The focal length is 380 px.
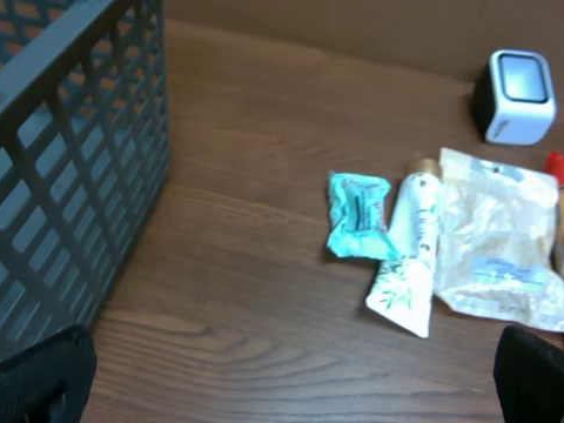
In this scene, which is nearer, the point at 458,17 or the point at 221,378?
the point at 221,378

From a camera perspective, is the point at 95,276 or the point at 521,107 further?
the point at 521,107

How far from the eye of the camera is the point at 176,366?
354 millimetres

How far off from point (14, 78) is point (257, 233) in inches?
12.12

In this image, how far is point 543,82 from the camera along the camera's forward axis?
0.553m

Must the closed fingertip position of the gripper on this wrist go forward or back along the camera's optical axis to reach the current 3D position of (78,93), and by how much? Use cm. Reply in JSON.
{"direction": "forward", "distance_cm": 13.0}

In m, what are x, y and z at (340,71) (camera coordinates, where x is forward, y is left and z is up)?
(0.655, -0.100, 0.242)

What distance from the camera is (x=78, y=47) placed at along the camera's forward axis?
192 mm

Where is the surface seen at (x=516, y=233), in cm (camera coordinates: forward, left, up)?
(44.4, -27.8, -2.6)

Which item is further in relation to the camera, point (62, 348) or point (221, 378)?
point (221, 378)

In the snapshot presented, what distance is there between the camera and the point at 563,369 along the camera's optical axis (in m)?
0.068

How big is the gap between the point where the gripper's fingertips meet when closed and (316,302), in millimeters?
314

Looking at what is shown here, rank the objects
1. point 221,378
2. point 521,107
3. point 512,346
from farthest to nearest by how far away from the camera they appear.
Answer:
1. point 521,107
2. point 221,378
3. point 512,346

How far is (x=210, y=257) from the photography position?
0.422 m

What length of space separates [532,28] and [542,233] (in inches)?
13.94

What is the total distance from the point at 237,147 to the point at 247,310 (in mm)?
234

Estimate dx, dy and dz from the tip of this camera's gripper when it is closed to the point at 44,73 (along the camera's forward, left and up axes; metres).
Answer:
(0.075, 0.107, 0.095)

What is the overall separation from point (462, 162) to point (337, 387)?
13.24 inches

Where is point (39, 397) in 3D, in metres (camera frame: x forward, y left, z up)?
(0.077, 0.049, -0.037)

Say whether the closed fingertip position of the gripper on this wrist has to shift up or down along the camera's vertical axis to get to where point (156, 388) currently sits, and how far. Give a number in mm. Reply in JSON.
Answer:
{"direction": "down", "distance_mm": 124}

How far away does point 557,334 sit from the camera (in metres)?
0.397

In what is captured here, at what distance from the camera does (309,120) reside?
1.878 feet

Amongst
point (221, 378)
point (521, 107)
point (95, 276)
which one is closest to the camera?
point (95, 276)

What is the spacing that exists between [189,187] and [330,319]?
0.766 feet

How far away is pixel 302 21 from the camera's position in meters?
0.681

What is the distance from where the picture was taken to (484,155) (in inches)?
21.97

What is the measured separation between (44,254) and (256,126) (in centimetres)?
37.4
